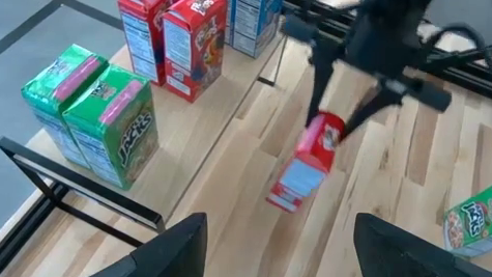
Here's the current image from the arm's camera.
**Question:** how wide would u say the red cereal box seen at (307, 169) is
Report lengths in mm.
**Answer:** 39

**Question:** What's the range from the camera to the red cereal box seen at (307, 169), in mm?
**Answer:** 352

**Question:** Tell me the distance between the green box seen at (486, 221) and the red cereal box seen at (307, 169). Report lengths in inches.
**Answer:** 12.7

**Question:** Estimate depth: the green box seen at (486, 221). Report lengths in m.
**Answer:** 0.487

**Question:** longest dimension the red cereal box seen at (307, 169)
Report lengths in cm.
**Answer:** 13.4

